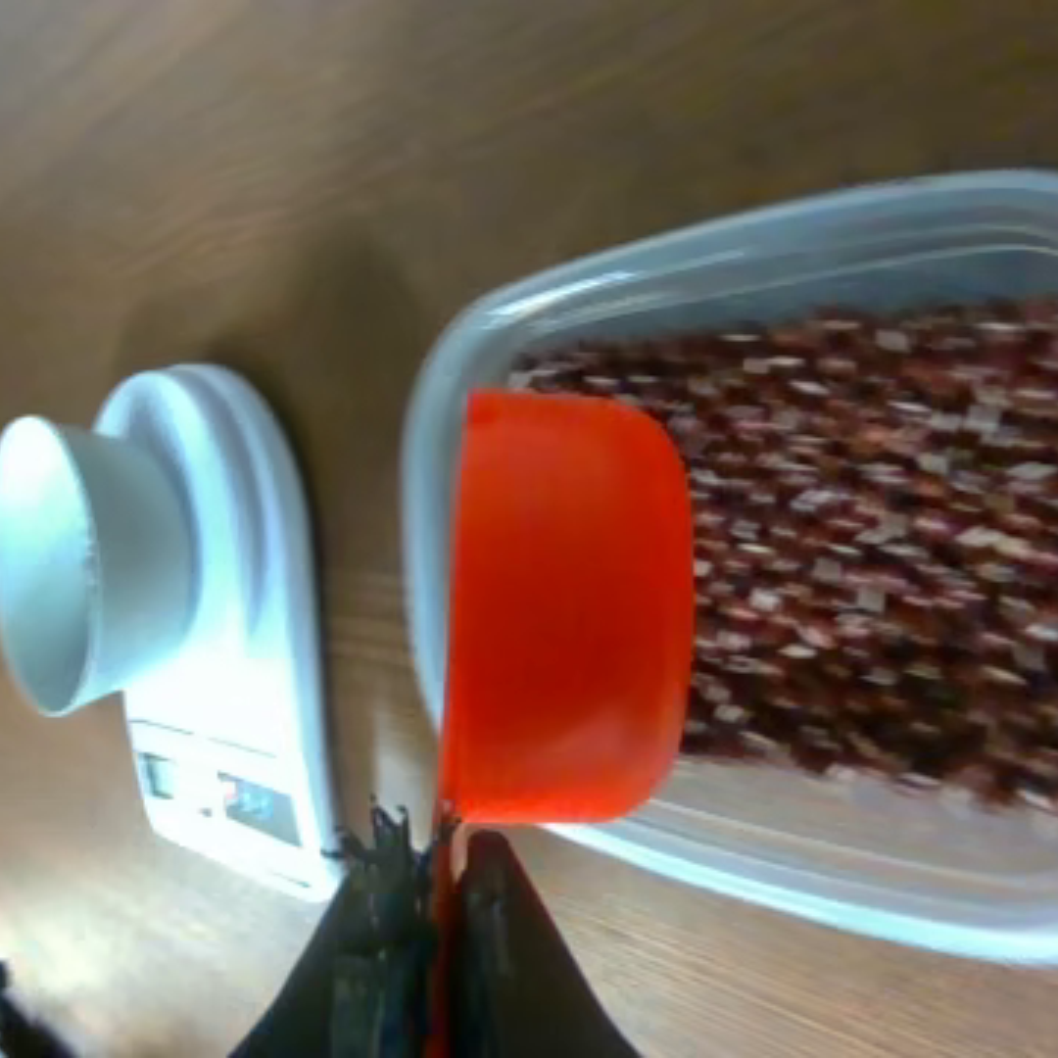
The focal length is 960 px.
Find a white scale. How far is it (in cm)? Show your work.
Pixel: (221, 709)
Edges: (190, 364), (243, 870)
Apparent size = sqrt((243 - 190)**2 + (870 - 364)**2) = 509 px
Real size ~ 22.0 cm
Distance from the camera = focal length * real size / apparent size = 960 * 22.0 / 509 = 41.5 cm
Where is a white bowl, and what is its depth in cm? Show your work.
Pixel: (86, 512)
Edges: (82, 429), (97, 696)
Apparent size = sqrt((97 - 82)**2 + (696 - 429)**2) = 267 px
Real size ~ 10.2 cm
Distance from the camera = focal length * real size / apparent size = 960 * 10.2 / 267 = 36.7 cm
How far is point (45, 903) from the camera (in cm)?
66.5
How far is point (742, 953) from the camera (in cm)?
25.4
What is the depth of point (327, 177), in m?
0.366
